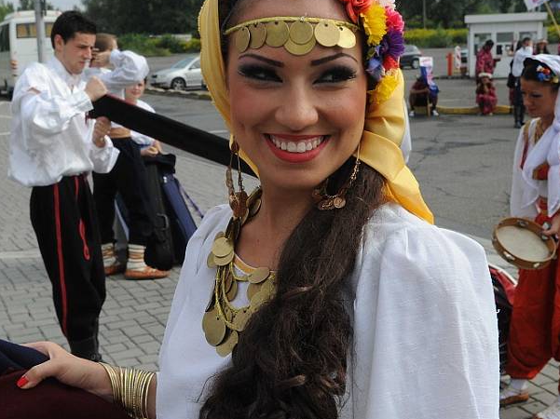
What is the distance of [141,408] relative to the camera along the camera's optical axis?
1.87 meters

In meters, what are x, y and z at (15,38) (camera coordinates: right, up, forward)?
(-9.79, 6.33, 26.95)

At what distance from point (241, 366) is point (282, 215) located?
1.32 ft

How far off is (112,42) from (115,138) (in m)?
1.11

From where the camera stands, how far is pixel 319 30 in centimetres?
142

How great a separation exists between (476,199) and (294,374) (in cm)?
882

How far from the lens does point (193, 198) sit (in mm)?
10070

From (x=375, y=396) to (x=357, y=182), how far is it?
0.43 metres

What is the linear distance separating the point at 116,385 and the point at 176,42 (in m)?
66.5

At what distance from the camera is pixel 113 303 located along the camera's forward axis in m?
6.35

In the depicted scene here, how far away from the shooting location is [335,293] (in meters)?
1.35

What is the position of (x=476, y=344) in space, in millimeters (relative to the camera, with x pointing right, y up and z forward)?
(334, -228, 1255)

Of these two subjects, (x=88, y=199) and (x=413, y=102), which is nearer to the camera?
(x=88, y=199)

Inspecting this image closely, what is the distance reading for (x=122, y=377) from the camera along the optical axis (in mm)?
1889

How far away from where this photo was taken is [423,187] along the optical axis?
10.7 m

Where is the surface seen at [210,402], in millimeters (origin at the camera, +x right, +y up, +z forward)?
(-131, -361, 1381)

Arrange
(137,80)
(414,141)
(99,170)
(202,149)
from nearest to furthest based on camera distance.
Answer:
1. (202,149)
2. (99,170)
3. (137,80)
4. (414,141)

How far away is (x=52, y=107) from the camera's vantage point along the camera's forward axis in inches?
178

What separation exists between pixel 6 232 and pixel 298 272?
8.22 metres

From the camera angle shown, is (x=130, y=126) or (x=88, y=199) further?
(x=88, y=199)

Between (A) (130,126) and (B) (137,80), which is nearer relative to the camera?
(A) (130,126)

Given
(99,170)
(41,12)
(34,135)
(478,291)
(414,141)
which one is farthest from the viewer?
(414,141)

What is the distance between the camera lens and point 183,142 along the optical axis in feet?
9.58
